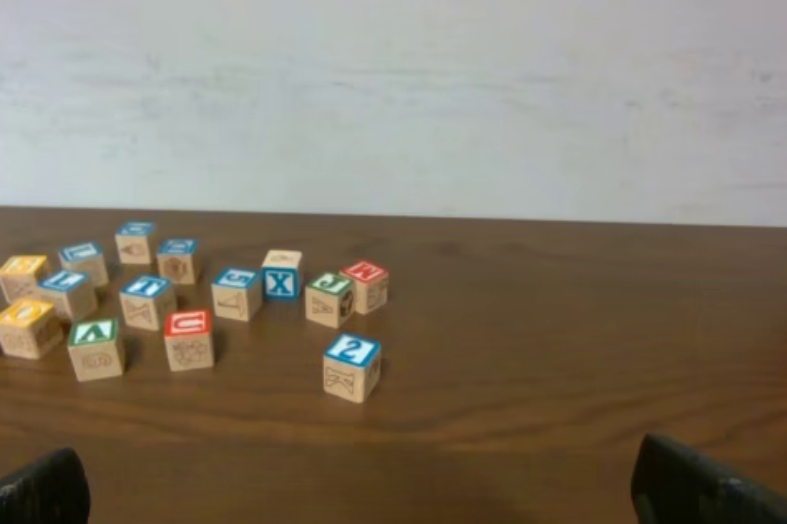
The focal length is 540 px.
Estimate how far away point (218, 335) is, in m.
0.415
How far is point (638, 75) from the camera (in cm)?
54.2
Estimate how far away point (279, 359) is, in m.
0.392
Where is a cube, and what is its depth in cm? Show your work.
Pixel: (356, 354)
Endpoints: (341, 397), (361, 337)
Apparent span = √((361 − 341)² + (397 − 337)²) = 63 px
Actual span ≈ 4.1 cm
Distance from the camera = focal length × actual span ÷ apparent span = 540 × 4.1 ÷ 63 = 35.1 cm
